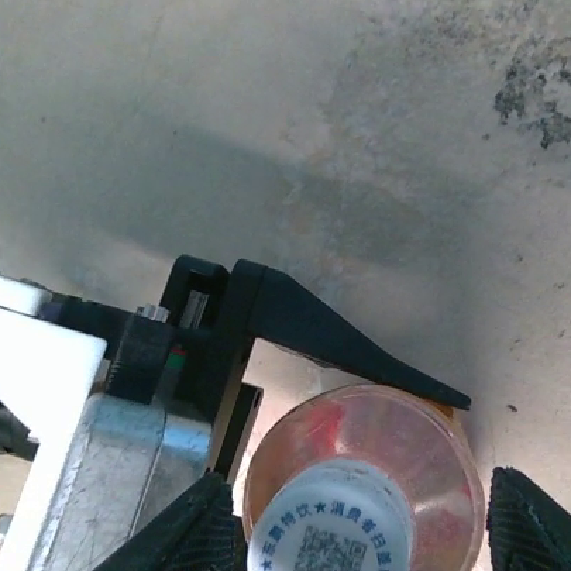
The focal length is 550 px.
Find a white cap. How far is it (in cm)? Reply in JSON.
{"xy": [333, 537], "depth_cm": 9.9}
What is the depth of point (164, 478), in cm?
10.0
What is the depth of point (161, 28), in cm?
33.2
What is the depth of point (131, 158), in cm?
33.2
